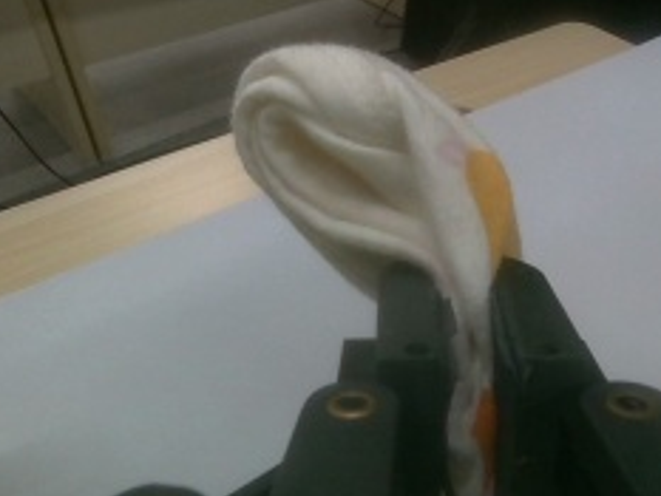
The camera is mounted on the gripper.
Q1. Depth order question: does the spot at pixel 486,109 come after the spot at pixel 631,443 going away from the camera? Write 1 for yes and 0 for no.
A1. 1

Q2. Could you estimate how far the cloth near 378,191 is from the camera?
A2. 108 mm

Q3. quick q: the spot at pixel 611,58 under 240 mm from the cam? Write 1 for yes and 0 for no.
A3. 0

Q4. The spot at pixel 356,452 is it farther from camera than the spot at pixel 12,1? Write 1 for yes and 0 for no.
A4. 0

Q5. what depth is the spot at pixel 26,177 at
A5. 1475 mm

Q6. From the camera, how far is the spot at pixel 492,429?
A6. 85 mm

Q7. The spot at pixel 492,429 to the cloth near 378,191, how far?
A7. 45 mm

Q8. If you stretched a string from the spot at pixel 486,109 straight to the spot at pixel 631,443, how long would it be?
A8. 430 mm

